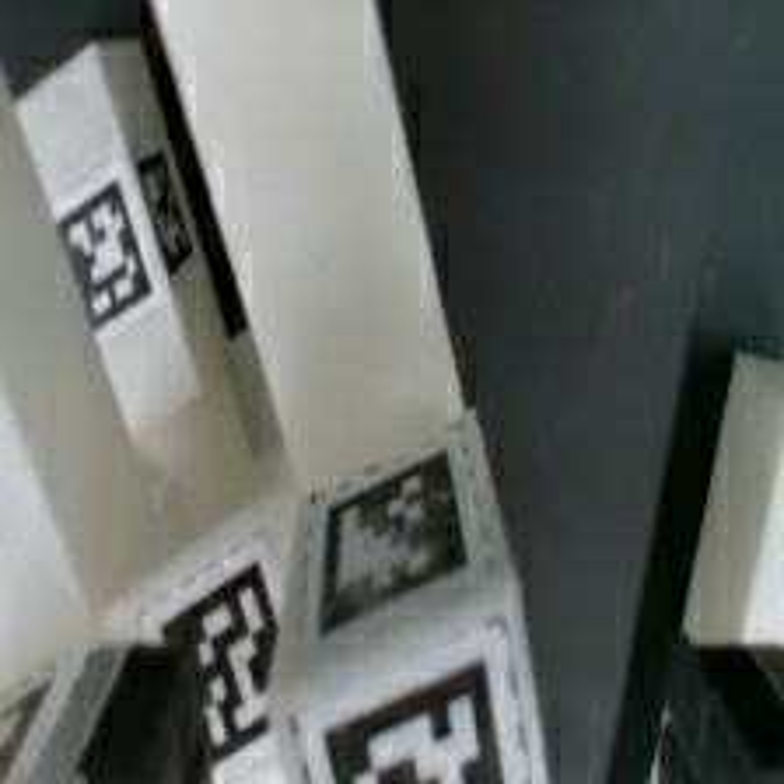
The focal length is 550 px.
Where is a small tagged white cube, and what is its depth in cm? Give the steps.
Location: (404, 642)
Edge pixels: (280, 634), (515, 596)
Size in the image = sqrt((515 - 280)**2 + (634 - 596)**2) = 238 px
Actual size ~ 3.0 cm
Depth = focal length * actual size / size in the image = 550 * 3.0 / 238 = 6.9 cm
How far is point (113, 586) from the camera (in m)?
0.11
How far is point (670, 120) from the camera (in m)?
0.19
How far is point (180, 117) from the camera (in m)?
0.18
